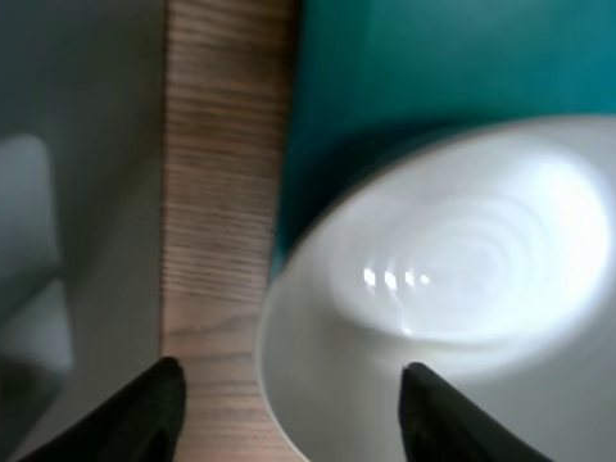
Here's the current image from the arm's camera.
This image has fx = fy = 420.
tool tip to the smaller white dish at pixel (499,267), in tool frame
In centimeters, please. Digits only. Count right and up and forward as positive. +6.6, +0.4, +4.3
